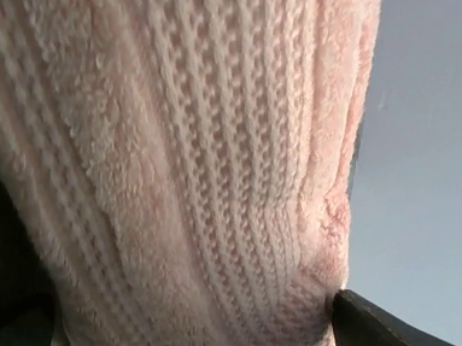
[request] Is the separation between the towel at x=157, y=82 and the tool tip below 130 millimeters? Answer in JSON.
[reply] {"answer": true}
